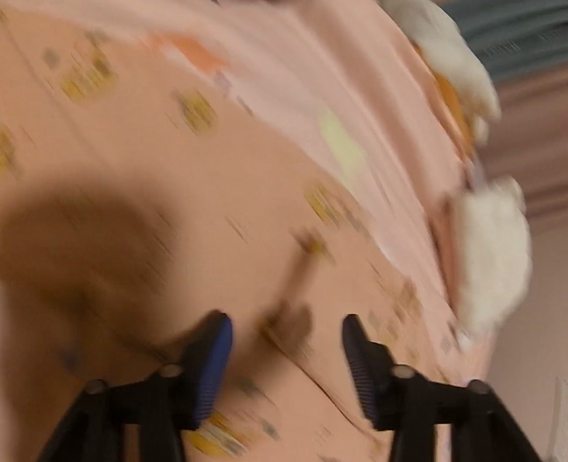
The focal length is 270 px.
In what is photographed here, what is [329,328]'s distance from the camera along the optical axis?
0.565 feet

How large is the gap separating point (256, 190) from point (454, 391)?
0.15 meters

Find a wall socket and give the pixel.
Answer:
(563, 421)

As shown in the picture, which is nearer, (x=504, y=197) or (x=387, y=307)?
(x=387, y=307)

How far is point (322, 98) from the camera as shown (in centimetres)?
24.8

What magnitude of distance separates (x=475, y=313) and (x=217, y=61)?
0.48 m

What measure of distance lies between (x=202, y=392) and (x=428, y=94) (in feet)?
1.42

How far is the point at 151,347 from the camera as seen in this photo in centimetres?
9.6

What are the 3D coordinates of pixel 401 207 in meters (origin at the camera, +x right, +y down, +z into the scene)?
(0.149, -0.032, 0.314)

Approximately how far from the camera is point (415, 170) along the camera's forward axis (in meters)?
0.34

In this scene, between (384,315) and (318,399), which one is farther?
(384,315)

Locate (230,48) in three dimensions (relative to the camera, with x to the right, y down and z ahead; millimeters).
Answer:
(-44, -152, 180)

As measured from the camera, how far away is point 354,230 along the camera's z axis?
22.4cm

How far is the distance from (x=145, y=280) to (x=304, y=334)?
10.0 cm

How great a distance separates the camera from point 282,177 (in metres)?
0.18

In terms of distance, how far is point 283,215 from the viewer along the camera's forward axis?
0.17m

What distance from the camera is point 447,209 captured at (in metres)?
0.34

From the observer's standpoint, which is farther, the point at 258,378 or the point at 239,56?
the point at 239,56
